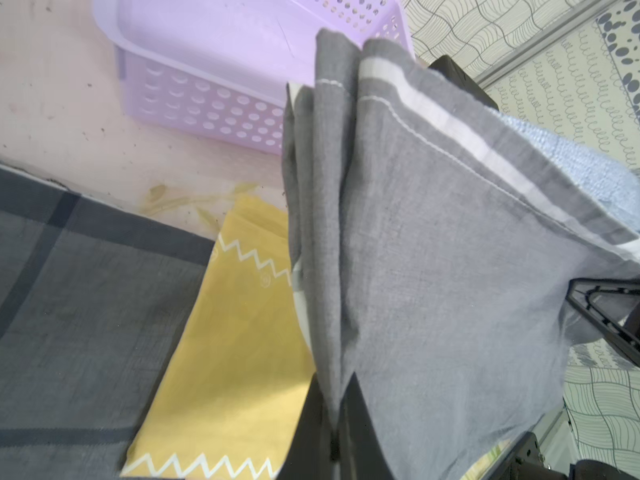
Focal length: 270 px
I'm checking: pixel x=276, y=403 further than 500 millimetres from the camera?
A. No
B. Yes
A
I'm checking: pixel x=211, y=42 further than 660 millimetres from the camera?
A. Yes
B. No
B
I'm checking: pixel x=246, y=337 further than 400 millimetres from the camera?
A. No
B. Yes
A
